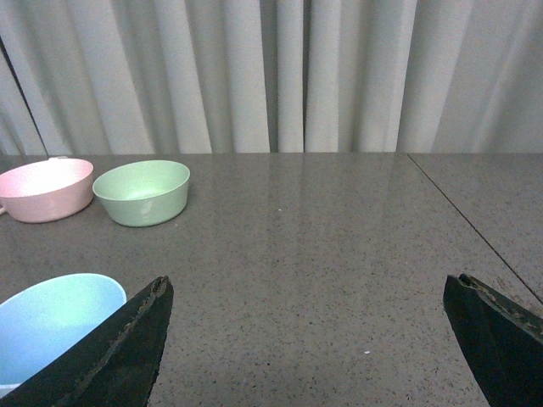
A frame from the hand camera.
Question: What is the depth separation between the surface at (104, 357) and the surface at (175, 148), the farther of the two? Round it. Use a full sentence.
Answer: The distance from the camera to the surface at (175, 148) minus the distance to the surface at (104, 357) comes out to 59 cm.

Question: What is the depth separation between the surface at (435, 238) and the surface at (429, 156), the farther of the two? Round it. Use a full sentence.
Answer: The distance from the camera to the surface at (429, 156) minus the distance to the surface at (435, 238) comes out to 22 cm.

Question: What is the depth separation between the surface at (153, 305) and the surface at (479, 133), the farther of the two? Round it. Use a full sentence.
Answer: The distance from the camera to the surface at (479, 133) minus the distance to the surface at (153, 305) comes out to 56 cm.

